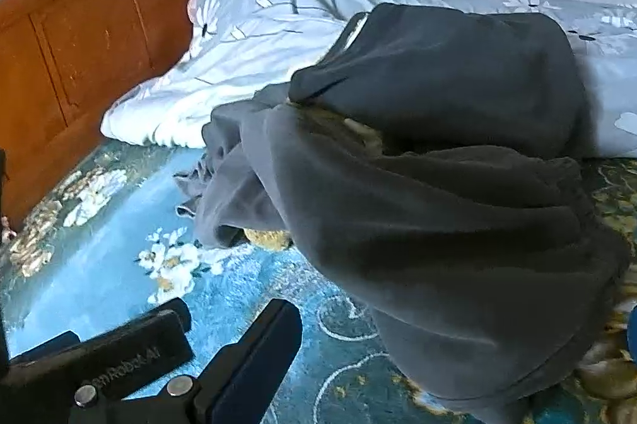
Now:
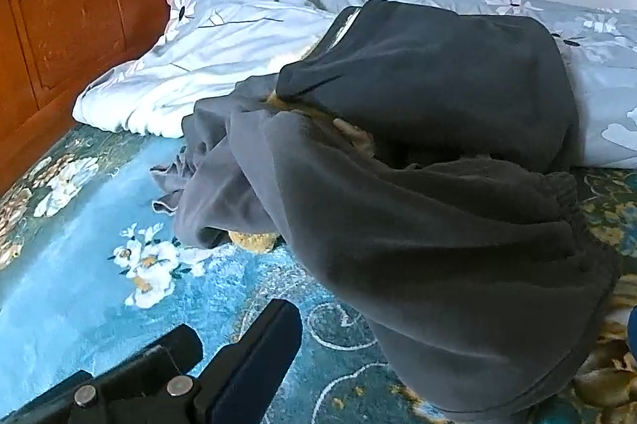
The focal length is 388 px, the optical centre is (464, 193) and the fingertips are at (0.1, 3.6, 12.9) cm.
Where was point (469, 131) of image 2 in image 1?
[475, 125]
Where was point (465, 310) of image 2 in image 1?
[462, 296]
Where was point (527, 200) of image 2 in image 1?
[525, 185]
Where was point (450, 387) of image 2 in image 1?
[449, 376]
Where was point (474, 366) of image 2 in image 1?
[471, 354]
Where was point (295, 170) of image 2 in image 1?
[291, 162]
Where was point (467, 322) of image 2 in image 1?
[464, 308]
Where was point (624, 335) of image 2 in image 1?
[627, 328]
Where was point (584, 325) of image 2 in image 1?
[586, 312]
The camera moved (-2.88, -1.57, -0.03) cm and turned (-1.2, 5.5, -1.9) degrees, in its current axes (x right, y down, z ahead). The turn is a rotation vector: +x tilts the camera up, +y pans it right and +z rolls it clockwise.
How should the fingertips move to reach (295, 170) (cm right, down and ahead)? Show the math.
Same point in image 1: (291, 162)
Lens distortion: too large to triangulate
Estimated depth: about 20.0 cm
Right of the camera: about -9.3 cm
Down from the camera: about -1.2 cm
Offset = (right, down, depth) - fingertips = (-9.3, -1.2, 20.0) - (0.1, 3.6, 12.9) = (-9.4, -4.8, 7.1) cm
Between the fingers? no
